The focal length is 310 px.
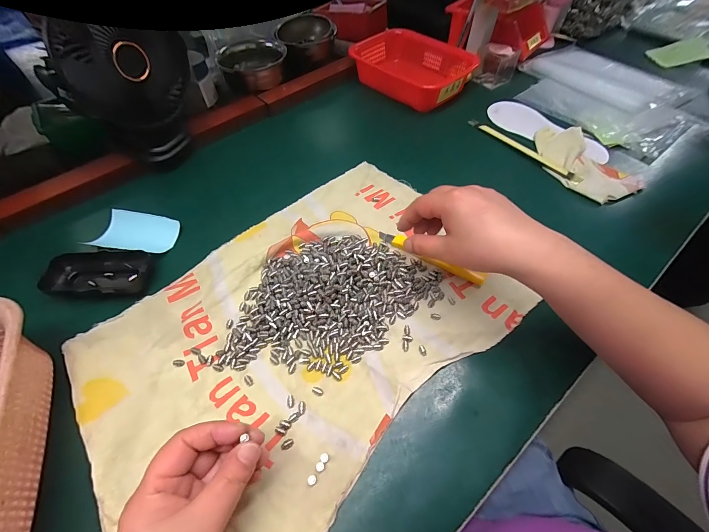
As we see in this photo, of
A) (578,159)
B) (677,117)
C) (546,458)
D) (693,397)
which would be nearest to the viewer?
(693,397)

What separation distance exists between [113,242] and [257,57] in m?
0.437

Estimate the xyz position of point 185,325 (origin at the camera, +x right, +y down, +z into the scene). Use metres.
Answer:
(-0.175, 0.061, 0.323)

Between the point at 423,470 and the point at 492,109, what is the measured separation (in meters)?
0.584

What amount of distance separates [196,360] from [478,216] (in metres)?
0.294

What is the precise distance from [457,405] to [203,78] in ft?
1.971

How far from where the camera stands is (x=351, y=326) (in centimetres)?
32.0

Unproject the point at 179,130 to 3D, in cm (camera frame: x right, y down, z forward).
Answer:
(-26.8, -20.7, 47.8)

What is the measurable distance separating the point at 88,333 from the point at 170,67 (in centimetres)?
38.0

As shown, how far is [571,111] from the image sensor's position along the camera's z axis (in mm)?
562

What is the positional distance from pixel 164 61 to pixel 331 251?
37.3 centimetres

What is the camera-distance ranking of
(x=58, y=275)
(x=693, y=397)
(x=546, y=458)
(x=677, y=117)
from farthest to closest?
(x=677, y=117), (x=546, y=458), (x=58, y=275), (x=693, y=397)

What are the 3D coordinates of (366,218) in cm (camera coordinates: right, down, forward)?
(1.6, -6.3, 41.9)

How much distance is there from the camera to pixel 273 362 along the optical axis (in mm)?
305

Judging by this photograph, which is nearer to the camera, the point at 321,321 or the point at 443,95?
the point at 321,321

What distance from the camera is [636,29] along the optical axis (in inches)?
32.29

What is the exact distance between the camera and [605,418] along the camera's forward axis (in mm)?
600

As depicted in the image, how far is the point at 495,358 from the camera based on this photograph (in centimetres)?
30.5

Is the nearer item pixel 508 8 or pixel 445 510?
pixel 445 510

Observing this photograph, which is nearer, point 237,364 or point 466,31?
point 237,364

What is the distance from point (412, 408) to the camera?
28.1cm

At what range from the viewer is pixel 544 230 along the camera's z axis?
24.7 cm

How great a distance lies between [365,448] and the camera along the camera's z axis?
26.0 centimetres
